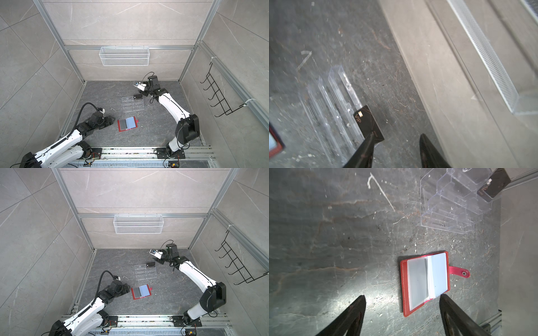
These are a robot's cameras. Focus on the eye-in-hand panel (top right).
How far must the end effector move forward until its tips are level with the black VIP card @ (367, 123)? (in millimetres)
97

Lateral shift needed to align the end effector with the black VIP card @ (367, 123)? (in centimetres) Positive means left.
+6.8

